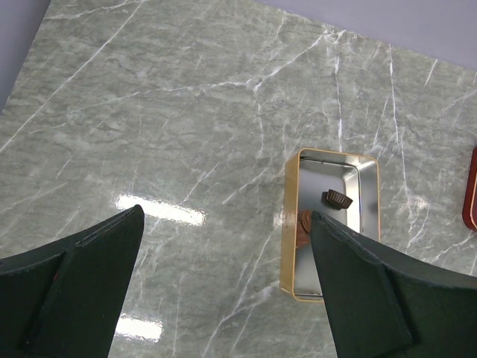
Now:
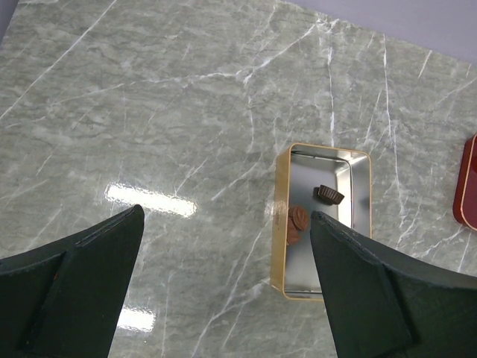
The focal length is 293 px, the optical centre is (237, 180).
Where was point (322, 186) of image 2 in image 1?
[330, 191]
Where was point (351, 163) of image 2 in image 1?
[359, 168]
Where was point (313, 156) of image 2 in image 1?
[321, 162]
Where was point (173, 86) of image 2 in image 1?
[186, 95]
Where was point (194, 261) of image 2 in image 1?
[205, 263]
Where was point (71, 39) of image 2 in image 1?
[91, 50]
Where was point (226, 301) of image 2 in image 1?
[237, 303]
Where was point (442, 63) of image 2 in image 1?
[448, 71]
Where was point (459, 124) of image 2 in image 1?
[467, 130]
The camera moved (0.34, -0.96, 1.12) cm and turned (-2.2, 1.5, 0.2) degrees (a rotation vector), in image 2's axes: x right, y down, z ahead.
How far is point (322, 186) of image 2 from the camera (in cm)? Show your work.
In image 1: (330, 191)
Lens distortion: small
With the camera's turn undone = (330, 191) rotated by (2.2, -1.5, -0.2) degrees = (322, 179)
Parallax in y = 179 - 186 = -7 px, too small to triangulate
Depth ≈ 40.1 cm
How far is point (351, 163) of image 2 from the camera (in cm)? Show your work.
In image 1: (359, 168)
Lens distortion: small
With the camera's turn undone = (359, 168) rotated by (2.2, -1.5, -0.2) degrees = (350, 156)
Parallax in y = 156 - 163 = -7 px, too small to triangulate
Depth ≈ 42.2 cm
